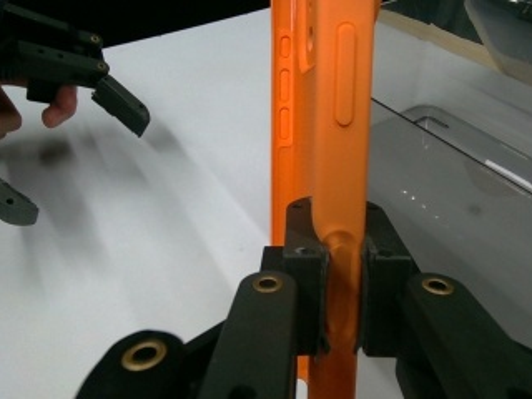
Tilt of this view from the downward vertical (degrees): 45°
